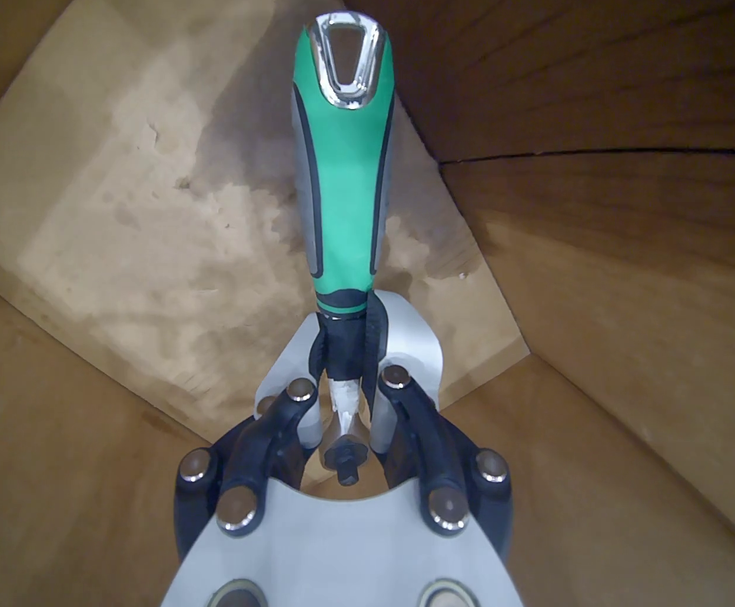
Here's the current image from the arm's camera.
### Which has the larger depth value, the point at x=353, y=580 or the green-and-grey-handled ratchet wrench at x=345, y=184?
Of the point at x=353, y=580 and the green-and-grey-handled ratchet wrench at x=345, y=184, the one farther from the camera is the green-and-grey-handled ratchet wrench at x=345, y=184.

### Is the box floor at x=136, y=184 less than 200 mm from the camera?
yes

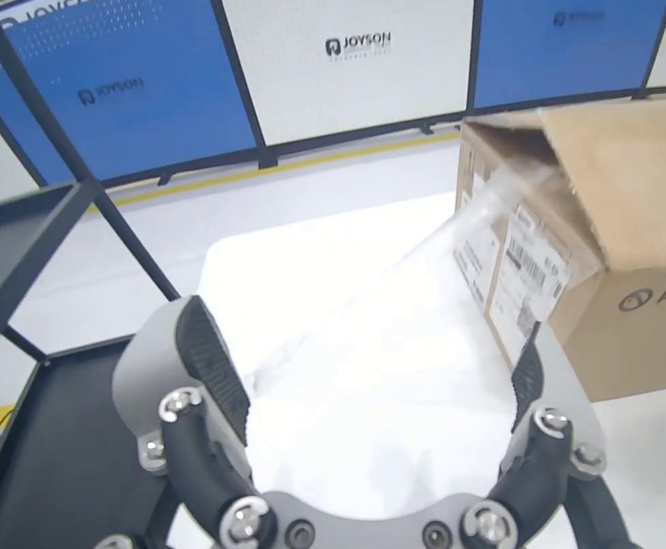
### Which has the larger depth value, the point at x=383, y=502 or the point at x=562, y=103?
Of the point at x=383, y=502 and the point at x=562, y=103, the one farther from the camera is the point at x=562, y=103.

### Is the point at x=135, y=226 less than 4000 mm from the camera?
yes

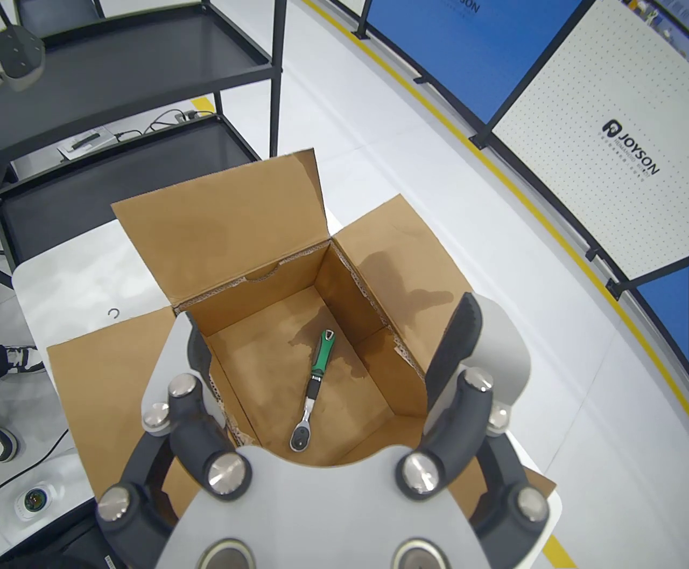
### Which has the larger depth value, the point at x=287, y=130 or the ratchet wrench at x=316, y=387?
Of the point at x=287, y=130 and the ratchet wrench at x=316, y=387, the one farther from the camera is the point at x=287, y=130.

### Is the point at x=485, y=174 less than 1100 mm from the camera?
no

